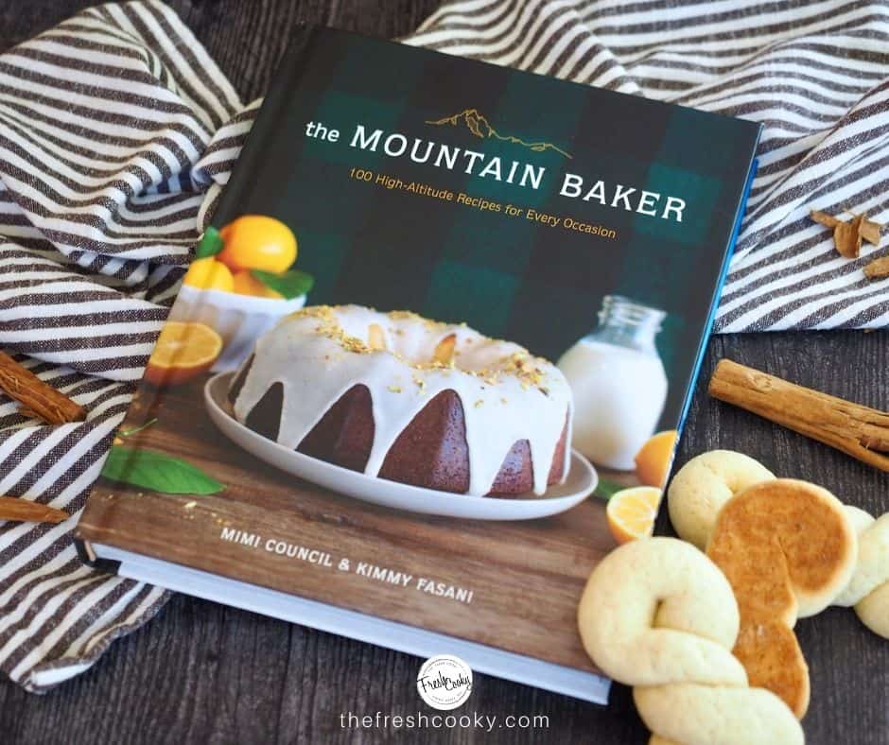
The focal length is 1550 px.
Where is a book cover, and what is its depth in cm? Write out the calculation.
Pixel: (428, 344)
Endpoints: (211, 571), (655, 103)
Apparent size = sqrt((655 - 211)**2 + (571 - 103)**2) = 645 px
Actual size ~ 25.9 cm
Distance from the camera = focal length * actual size / apparent size = 1550 * 25.9 / 645 = 62.2 cm
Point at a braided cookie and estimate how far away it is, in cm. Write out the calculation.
Pixel: (782, 575)
Endpoints: (775, 692), (788, 478)
Apparent size = sqrt((788 - 775)**2 + (692 - 478)**2) = 214 px
Actual size ~ 7.8 cm
Distance from the camera = focal length * actual size / apparent size = 1550 * 7.8 / 214 = 56.5 cm
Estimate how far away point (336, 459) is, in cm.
59.8
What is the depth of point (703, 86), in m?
0.713
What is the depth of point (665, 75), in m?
0.727
